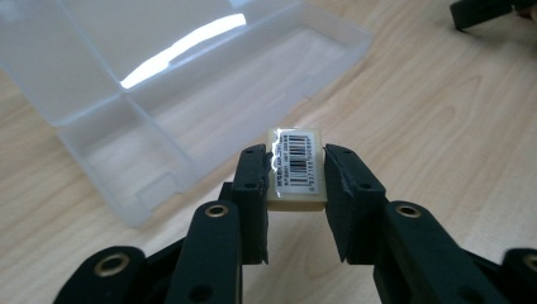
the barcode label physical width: 16 mm
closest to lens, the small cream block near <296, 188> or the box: the small cream block
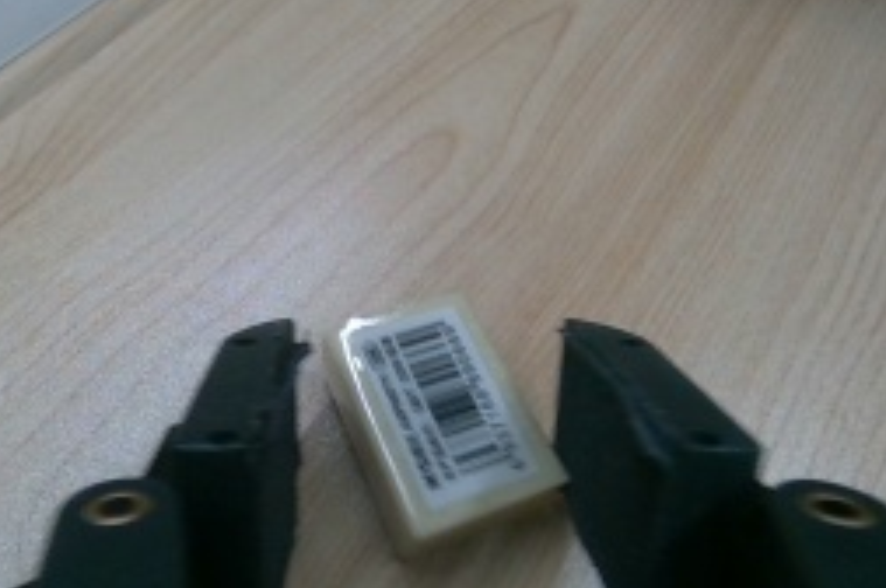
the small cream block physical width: 24 mm
